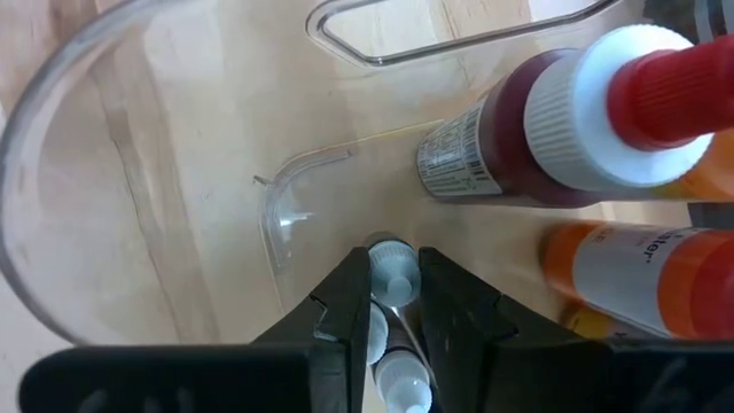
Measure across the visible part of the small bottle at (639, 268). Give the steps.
True size ≈ 3.2 cm
Edges: (636, 323), (642, 226)
Size in pixels = √((642 - 636)² + (323 - 226)²) = 97 px
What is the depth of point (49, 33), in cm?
14.6
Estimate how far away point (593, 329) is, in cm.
14.9
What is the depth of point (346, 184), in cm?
15.7
